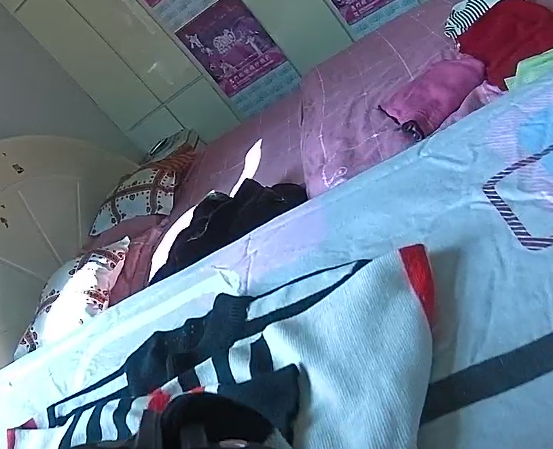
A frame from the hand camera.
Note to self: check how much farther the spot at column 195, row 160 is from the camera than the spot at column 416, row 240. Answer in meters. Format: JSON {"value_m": 1.80}
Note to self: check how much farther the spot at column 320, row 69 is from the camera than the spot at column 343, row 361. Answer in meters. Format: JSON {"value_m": 1.66}
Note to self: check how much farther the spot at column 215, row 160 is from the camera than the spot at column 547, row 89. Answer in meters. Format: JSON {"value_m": 1.60}
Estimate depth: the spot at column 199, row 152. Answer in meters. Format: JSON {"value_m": 2.27}
